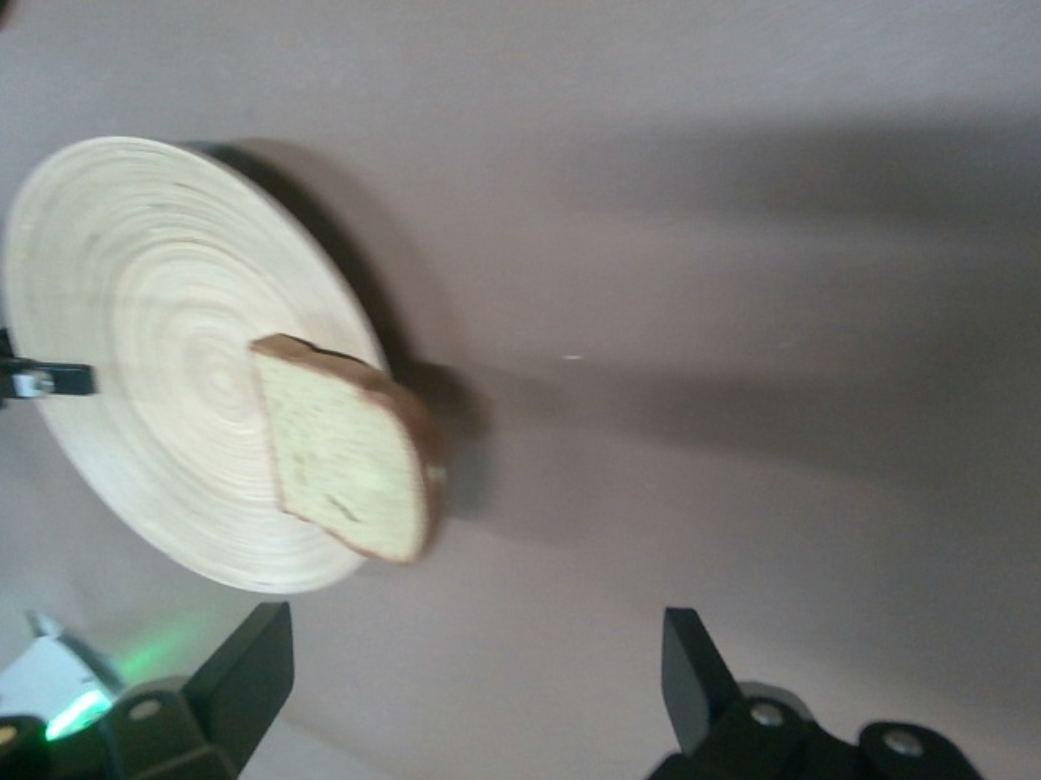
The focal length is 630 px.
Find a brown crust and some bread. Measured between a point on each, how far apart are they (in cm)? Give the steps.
Brown crust: pixel (381, 389), depth ≈ 28.8 cm
Bread: pixel (355, 442), depth ≈ 30.1 cm
Difference in the image plane ≈ 3.0 cm
Depth difference = 30.1 - 28.8 = 1.3 cm
Distance = √(difference in the image plane² + depth difference²) = √(3.0² + 1.3²) = 3.3 cm
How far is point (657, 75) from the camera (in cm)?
24.3
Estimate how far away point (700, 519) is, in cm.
31.2
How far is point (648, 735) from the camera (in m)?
0.39
